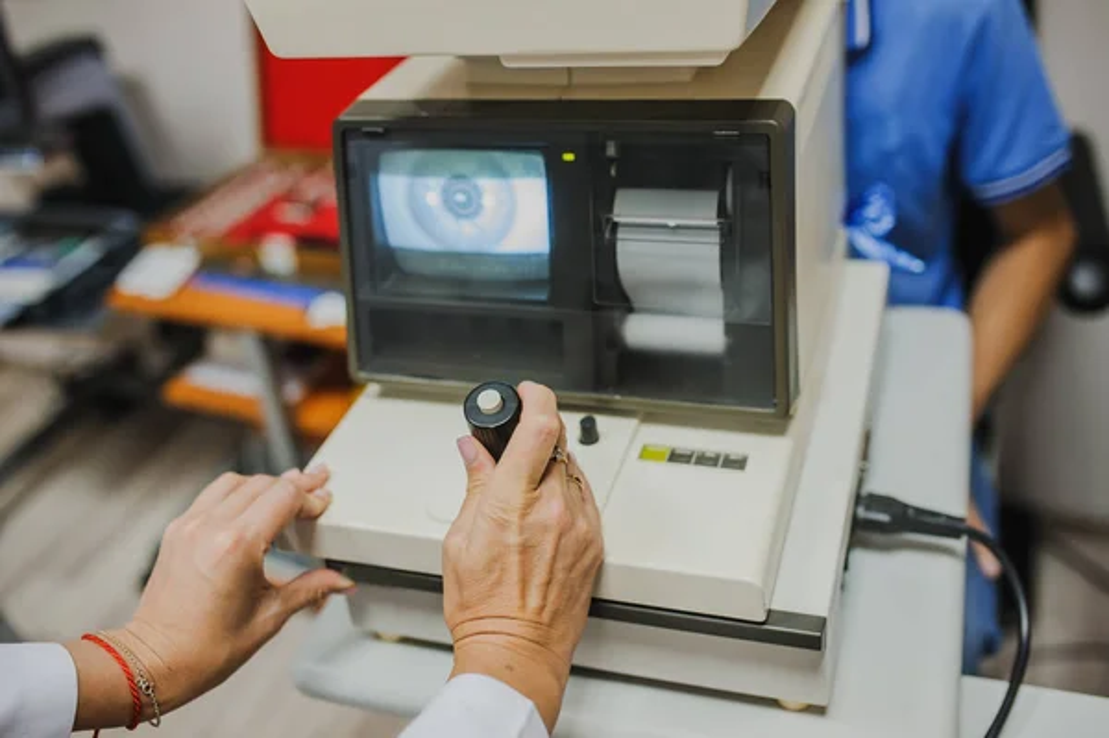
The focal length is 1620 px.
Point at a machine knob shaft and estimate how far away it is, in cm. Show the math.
Pixel: (492, 415)
Edge pixels: (490, 381), (496, 459)
Span in pixels = sqrt((496 - 490)^2 + (459 - 381)^2) = 78 px
Physical span ≈ 4.5 cm
Distance = focal length * physical span / span in pixels = 1620 * 4.5 / 78 = 93.5 cm
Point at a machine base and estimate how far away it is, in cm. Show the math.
Pixel: (695, 635)
Edge pixels: (363, 629), (856, 479)
Span in pixels = sqrt((856 - 363)^2 + (629 - 479)^2) = 515 px
Physical span ≈ 31.0 cm
Distance = focal length * physical span / span in pixels = 1620 * 31.0 / 515 = 97.5 cm
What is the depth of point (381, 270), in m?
1.101
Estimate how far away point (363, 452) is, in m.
1.046
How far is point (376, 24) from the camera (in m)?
0.966
